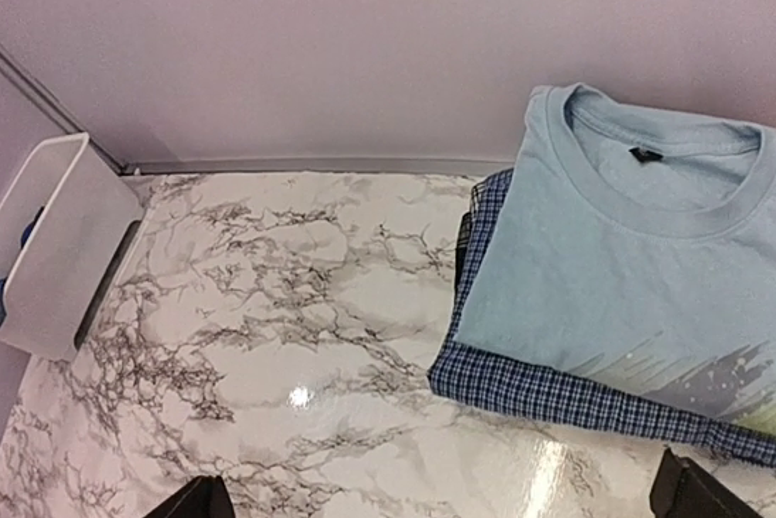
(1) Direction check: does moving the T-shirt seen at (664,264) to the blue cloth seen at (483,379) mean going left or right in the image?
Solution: Left
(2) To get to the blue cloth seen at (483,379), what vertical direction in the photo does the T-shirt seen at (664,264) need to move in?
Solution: Down
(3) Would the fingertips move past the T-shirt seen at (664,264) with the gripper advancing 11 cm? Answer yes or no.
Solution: No
